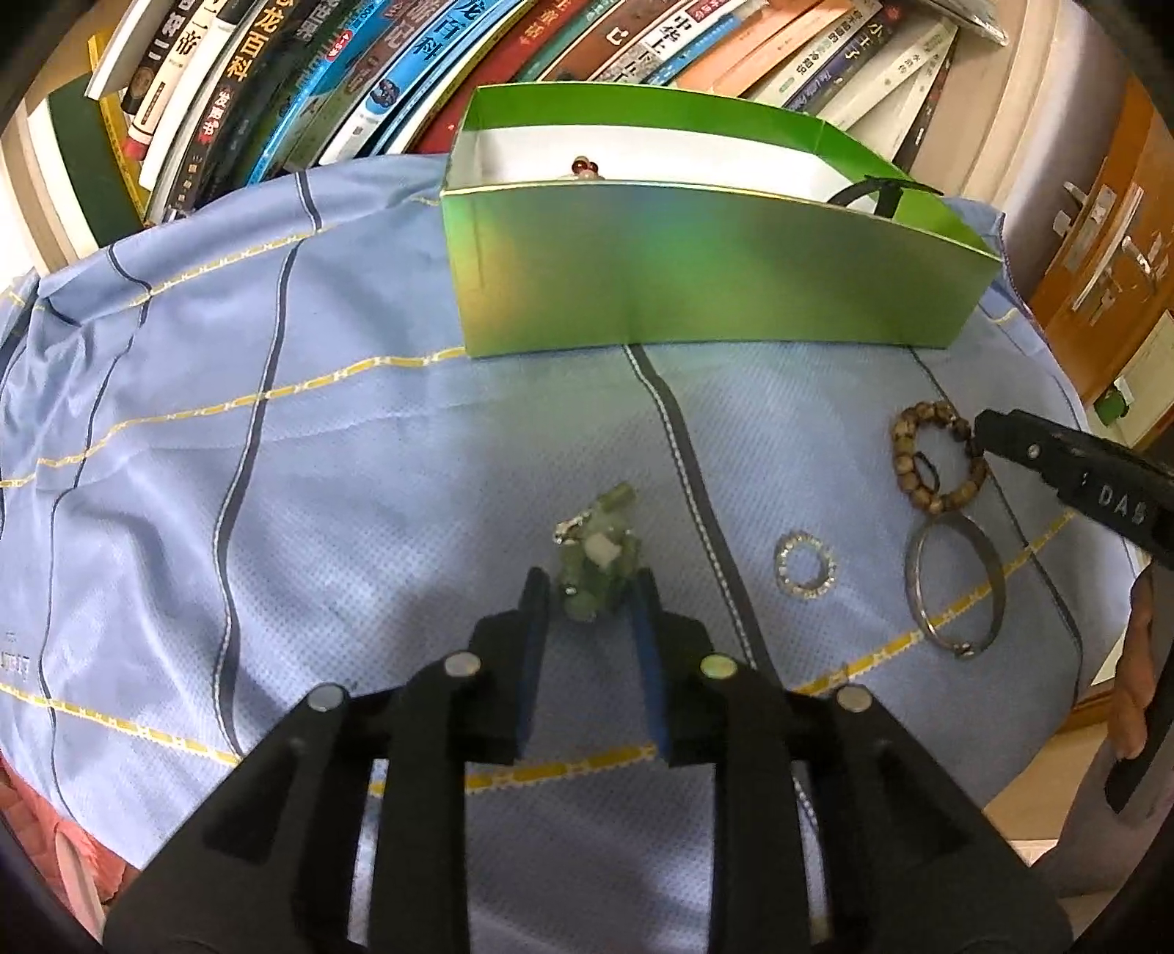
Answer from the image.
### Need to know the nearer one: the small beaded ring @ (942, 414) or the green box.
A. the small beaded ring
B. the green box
B

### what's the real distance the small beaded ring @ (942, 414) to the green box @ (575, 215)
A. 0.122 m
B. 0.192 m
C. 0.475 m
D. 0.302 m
B

